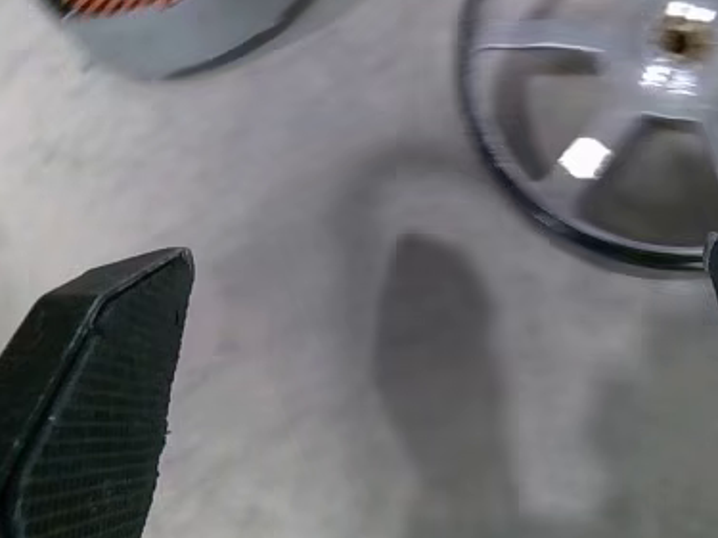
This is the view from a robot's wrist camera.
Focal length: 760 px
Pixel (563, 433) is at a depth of 139 mm.
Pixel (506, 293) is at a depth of 153 mm.
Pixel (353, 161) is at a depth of 182 mm.
